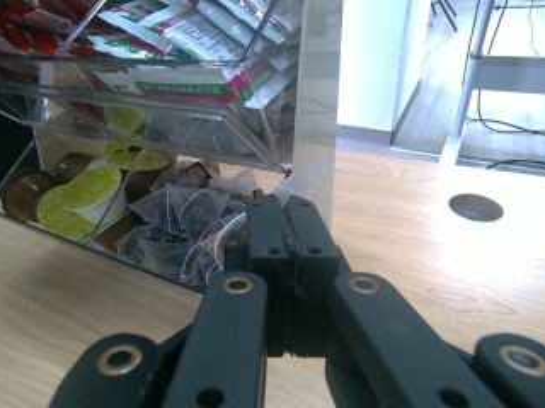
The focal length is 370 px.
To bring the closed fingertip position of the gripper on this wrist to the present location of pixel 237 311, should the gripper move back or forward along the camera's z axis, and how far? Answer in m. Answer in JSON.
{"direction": "back", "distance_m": 0.049}

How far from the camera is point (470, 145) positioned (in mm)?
1844

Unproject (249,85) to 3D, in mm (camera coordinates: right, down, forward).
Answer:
(-12, -62, 194)

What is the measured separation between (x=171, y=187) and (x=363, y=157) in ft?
0.961

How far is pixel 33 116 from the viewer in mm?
307

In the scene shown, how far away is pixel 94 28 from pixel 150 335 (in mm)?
224

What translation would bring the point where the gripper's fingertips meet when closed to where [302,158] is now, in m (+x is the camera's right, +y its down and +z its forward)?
(0.018, -0.036, 0.130)

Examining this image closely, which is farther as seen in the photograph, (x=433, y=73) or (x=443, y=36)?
(x=443, y=36)

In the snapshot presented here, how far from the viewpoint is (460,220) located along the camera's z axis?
0.384 meters

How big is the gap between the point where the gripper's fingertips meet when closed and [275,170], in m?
0.129

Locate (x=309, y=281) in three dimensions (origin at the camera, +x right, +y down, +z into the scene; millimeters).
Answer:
(8, 17, 81)

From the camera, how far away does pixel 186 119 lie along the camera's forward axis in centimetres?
22.4

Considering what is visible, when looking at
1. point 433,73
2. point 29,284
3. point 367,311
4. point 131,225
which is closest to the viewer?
point 367,311

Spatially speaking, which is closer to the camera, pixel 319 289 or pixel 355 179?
pixel 319 289

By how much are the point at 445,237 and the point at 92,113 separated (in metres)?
0.330

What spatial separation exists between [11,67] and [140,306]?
0.671ft

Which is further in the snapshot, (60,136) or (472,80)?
(472,80)

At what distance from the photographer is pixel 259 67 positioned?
0.196m

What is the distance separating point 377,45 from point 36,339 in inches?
68.32

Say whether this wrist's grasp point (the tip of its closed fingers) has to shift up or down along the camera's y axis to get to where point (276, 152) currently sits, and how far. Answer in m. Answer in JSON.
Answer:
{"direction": "up", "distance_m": 0.038}

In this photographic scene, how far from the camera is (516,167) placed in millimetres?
1689

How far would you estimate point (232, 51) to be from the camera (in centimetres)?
20.3

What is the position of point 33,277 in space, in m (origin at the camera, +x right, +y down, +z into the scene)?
(-0.233, 0.072, 0.343)

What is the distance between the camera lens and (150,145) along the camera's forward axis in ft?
0.877

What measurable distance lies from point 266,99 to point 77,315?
24.6 cm

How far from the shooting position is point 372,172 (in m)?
0.466

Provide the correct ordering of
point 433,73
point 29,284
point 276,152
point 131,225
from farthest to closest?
point 433,73 → point 29,284 → point 131,225 → point 276,152
